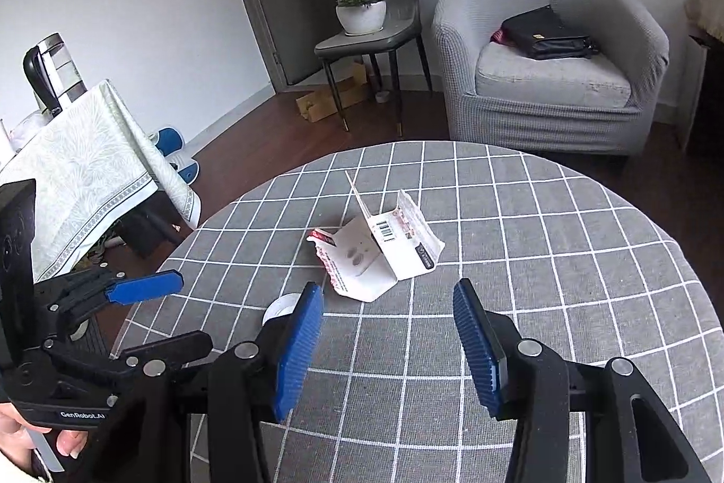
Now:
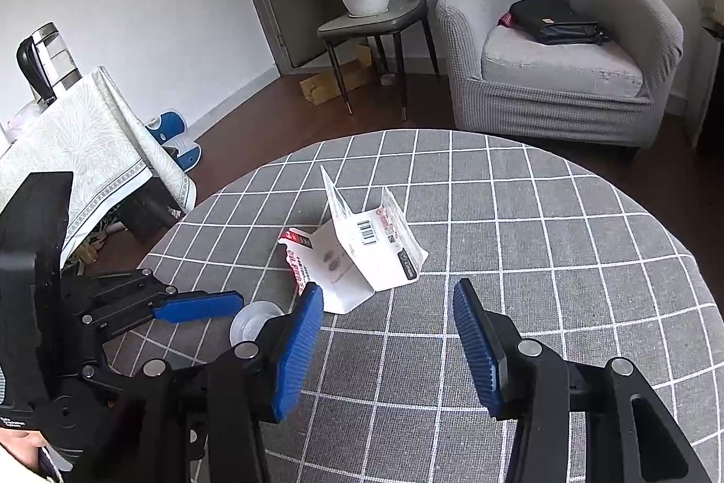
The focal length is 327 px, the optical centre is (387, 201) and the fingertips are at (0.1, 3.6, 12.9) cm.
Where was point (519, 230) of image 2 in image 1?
[521, 224]
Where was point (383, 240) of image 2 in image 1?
[401, 237]
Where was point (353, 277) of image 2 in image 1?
[376, 269]
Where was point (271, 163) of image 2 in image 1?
[287, 173]
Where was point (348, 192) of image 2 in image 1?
[365, 197]
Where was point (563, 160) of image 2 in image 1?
[556, 165]
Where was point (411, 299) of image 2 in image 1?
[430, 285]
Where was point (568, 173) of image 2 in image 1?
[561, 176]
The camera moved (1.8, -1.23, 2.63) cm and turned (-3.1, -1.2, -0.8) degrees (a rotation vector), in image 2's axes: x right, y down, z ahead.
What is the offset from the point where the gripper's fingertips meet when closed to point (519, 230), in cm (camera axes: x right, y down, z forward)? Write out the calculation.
Same point in image 1: (521, 224)
Lens distortion: small
Without the rotation = (521, 224) rotated by (3.1, 1.2, 0.8) degrees = (529, 208)
Disparity in y = 208 - 230 = -22 px
Pixels from centre = 208 - 201 = 7 px
Depth = (focal length · move down - pixels from centre · move ahead) / disparity = (327 · (-1.23) - 7 · 2.63) / (-22) = (-402.21 - 18.41) / (-22) = -420.62 / (-22) = 19.1 cm
Right of the camera ≈ 8.2 cm
Down from the camera ≈ 1.8 cm
Offset = (right, down, depth) - fingertips = (8.2, 1.8, 19.1) - (0.1, 3.6, 12.9) = (8.1, -1.8, 6.2) cm
Between the fingers? no
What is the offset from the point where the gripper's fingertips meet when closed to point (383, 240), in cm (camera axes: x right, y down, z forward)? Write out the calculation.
Same point in image 1: (401, 237)
Lens distortion: small
Without the rotation = (401, 237) rotated by (3.1, 1.2, 0.8) degrees = (407, 219)
Disparity in x = 407 - 383 = 24 px
Pixels from centre = 407 - 387 = 20 px
Depth = (focal length · move right - pixels from centre · move ahead) / disparity = (327 · 1.8 - 20 · 2.63) / 24 = (588.6 - 52.6) / 24 = 536 / 24 = 22.3 cm
Right of the camera = (x - centre x) · depth / focal length = (383 - 387) · 22.3 / 327 = -0.3 cm
Down from the camera = (y - centre y) · depth / focal length = (240 - 201) · 22.3 / 327 = 2.7 cm
Offset = (right, down, depth) - fingertips = (-0.3, 2.7, 22.3) - (0.1, 3.6, 12.9) = (-0.4, -0.9, 9.4) cm
Between the fingers? no
